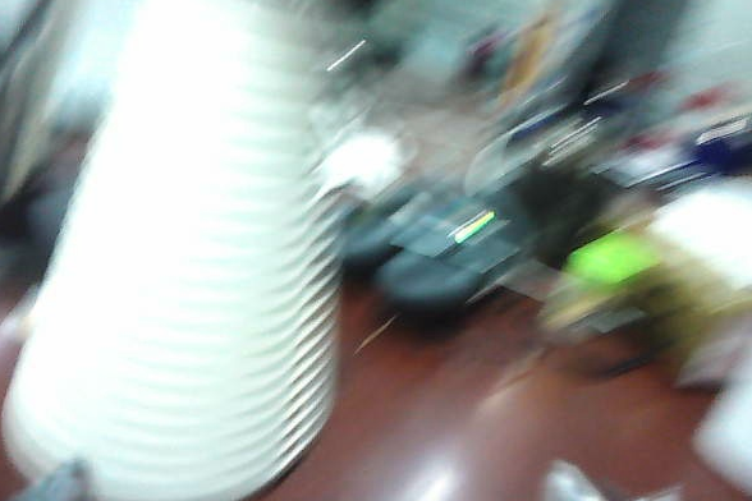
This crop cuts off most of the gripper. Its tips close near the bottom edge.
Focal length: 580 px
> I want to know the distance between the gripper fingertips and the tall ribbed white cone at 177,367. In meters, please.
0.157 metres
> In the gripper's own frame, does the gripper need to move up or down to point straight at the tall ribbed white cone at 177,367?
down
